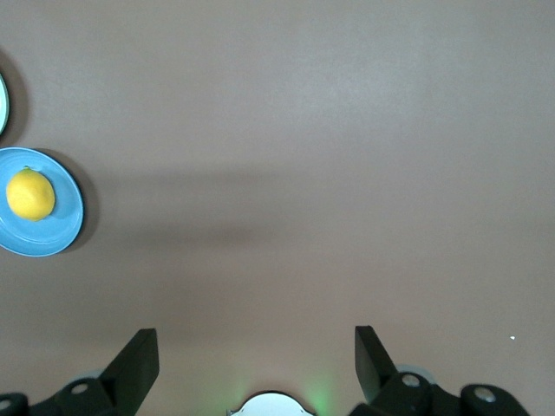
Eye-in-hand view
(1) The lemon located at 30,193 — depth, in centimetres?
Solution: 54.8 centimetres from the camera.
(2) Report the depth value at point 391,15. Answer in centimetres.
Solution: 51.8 centimetres or so.
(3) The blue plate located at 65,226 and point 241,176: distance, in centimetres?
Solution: It's about 33.8 centimetres.
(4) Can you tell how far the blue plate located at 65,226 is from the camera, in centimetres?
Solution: Approximately 60.9 centimetres.
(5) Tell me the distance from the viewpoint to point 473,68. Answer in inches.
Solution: That's 21.0 inches.
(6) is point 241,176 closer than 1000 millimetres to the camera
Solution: yes
